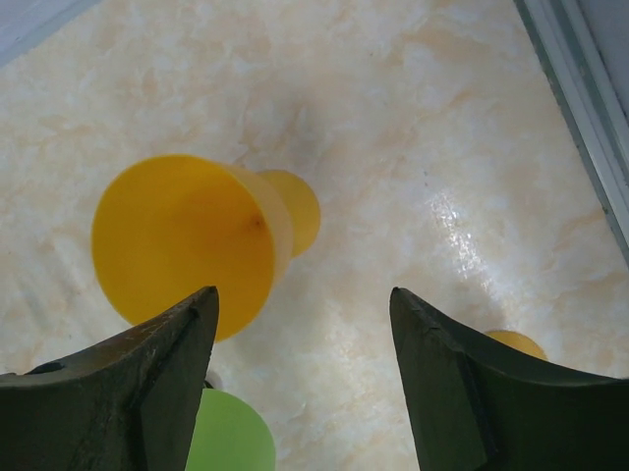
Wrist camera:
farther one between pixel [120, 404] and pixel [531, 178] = pixel [531, 178]
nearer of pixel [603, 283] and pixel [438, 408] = pixel [438, 408]
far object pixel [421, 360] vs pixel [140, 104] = pixel [140, 104]
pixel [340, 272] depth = 322 millimetres
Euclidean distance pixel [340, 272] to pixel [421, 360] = 215 millimetres
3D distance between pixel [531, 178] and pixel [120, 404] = 307 millimetres
